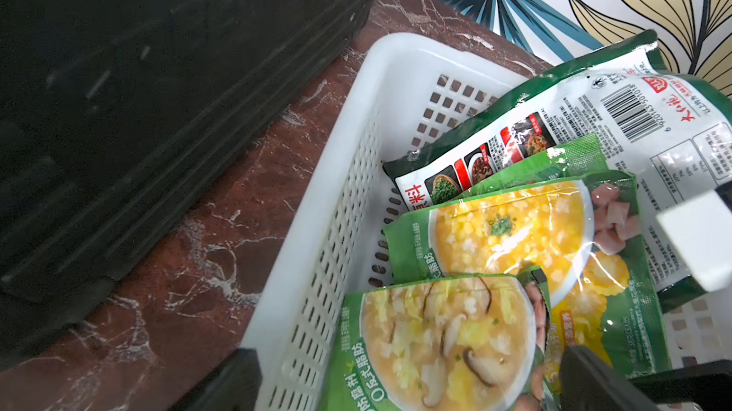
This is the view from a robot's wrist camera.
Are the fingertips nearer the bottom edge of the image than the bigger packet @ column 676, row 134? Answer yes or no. yes
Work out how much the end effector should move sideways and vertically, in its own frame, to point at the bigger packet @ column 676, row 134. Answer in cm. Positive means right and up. [15.7, 2.6]
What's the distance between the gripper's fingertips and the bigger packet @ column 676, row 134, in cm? 19.6
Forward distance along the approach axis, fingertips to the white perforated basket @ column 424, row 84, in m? 0.178
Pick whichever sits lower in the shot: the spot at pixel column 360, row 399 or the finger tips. the spot at pixel column 360, row 399
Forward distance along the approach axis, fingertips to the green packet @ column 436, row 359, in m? 0.052
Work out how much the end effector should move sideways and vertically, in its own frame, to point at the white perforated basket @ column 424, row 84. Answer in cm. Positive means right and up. [1.1, 4.0]
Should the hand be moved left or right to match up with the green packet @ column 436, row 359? right
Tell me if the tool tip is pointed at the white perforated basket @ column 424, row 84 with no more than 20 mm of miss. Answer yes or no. no
